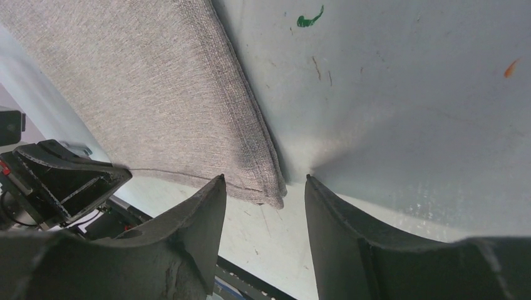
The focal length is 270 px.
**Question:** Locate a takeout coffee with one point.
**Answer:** Not in frame

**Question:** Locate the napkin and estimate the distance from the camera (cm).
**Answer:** column 144, row 94, 19.5cm

